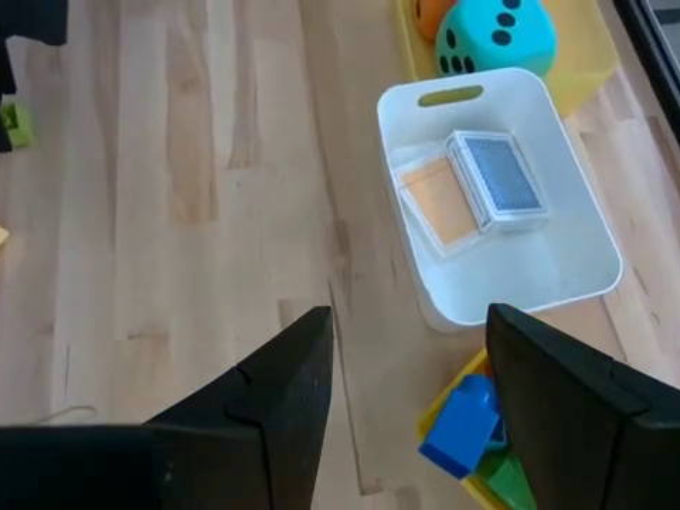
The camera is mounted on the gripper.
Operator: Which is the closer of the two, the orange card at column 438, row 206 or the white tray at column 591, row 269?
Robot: The white tray sits closer.
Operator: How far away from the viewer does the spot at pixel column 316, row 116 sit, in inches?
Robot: I'd estimate 17.6 in.
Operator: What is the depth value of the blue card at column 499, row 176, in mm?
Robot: 376 mm or so.
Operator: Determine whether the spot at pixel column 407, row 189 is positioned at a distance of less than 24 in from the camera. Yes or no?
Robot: Yes
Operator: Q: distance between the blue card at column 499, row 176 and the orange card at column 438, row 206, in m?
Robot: Approximately 0.056 m.
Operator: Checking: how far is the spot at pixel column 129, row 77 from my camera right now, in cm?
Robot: I'd estimate 46.7 cm.
